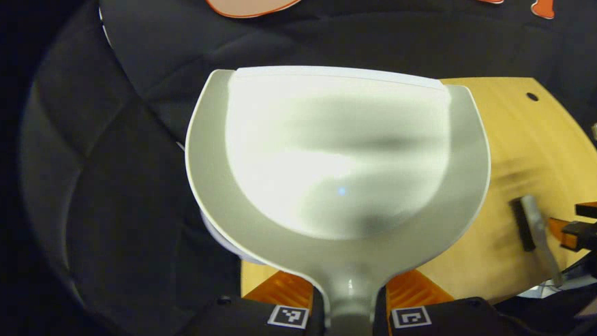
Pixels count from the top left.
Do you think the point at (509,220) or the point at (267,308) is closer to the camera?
The point at (267,308).
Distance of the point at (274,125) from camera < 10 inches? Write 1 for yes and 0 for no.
1
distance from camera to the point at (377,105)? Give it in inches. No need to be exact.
Around 6 inches.
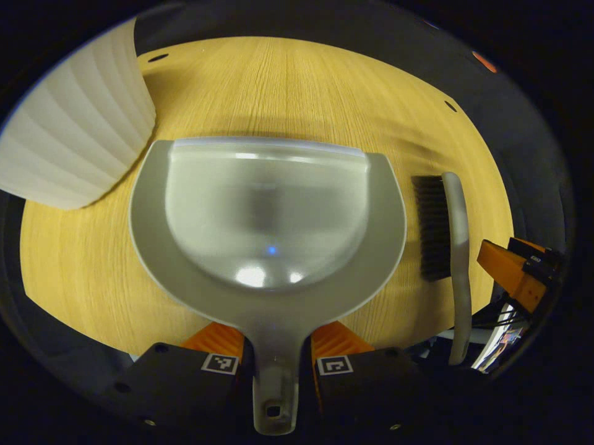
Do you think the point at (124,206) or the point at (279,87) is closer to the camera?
The point at (124,206).
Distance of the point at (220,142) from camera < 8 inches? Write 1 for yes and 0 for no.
1
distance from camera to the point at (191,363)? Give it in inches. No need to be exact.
Around 2 inches.
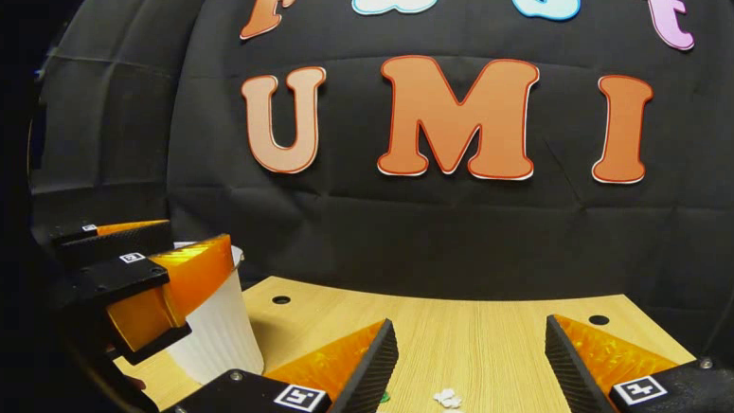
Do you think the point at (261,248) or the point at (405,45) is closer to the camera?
The point at (405,45).
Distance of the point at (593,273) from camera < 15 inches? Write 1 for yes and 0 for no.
0
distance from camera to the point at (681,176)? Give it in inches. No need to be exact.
Around 17 inches.
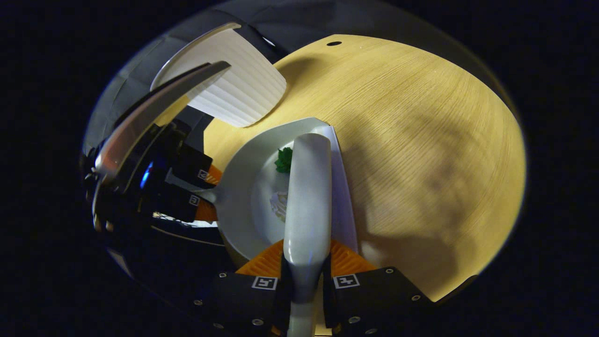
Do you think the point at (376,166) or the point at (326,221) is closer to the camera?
The point at (326,221).
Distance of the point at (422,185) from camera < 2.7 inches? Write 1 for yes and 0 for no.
0
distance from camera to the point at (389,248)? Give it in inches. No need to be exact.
Around 4 inches.
